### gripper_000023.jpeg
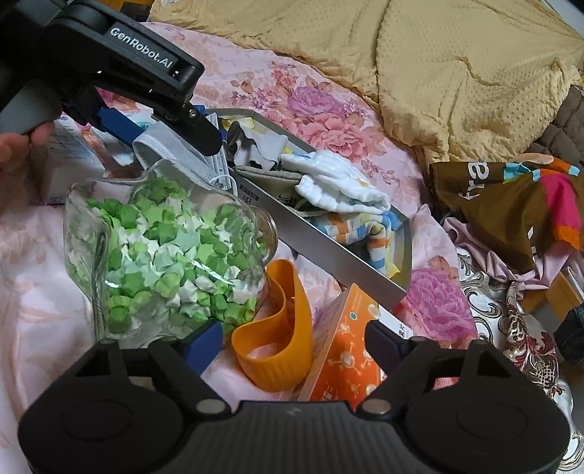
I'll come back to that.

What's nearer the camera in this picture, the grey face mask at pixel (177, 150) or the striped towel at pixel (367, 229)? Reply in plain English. Closer: the grey face mask
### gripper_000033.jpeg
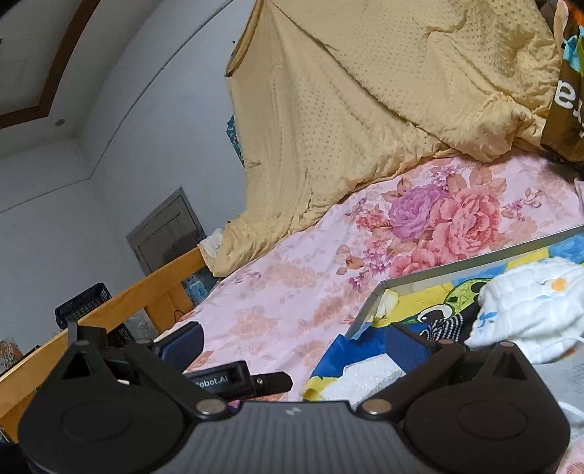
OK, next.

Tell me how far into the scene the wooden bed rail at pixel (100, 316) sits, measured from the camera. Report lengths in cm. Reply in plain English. It's 46.4 centimetres away.
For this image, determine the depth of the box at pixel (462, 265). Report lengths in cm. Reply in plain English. Estimated at 34.6 centimetres.
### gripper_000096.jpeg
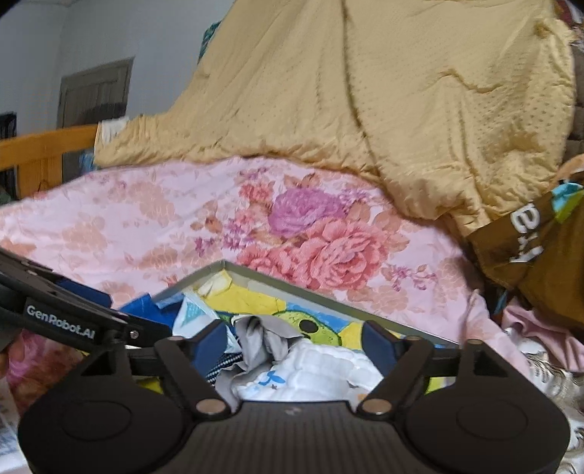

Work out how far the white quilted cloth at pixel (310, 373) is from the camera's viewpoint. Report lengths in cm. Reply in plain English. 18.0 centimetres, roughly.
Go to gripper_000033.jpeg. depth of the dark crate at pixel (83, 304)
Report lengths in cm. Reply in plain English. I'd estimate 161.6 centimetres.
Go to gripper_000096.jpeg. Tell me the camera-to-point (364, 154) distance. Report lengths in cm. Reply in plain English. It's about 56.4 centimetres away.
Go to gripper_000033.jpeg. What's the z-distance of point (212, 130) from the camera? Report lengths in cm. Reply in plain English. Maybe 133.7 centimetres.
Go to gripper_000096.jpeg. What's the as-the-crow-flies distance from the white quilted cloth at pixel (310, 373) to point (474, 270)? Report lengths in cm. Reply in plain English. Approximately 40.5 centimetres.
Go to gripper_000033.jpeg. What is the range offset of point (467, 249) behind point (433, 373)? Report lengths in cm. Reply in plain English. Estimated 33.3 centimetres.
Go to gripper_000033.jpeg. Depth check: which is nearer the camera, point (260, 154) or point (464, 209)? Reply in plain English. The nearer one is point (464, 209).
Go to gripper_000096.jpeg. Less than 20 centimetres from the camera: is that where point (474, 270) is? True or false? False.
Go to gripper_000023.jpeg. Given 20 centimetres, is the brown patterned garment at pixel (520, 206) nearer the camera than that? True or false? False.
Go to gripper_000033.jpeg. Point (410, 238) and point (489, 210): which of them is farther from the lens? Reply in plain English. The more distant is point (410, 238).
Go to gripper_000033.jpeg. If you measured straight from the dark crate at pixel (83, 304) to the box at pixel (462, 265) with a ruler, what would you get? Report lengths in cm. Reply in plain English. Looks like 222.4 centimetres.
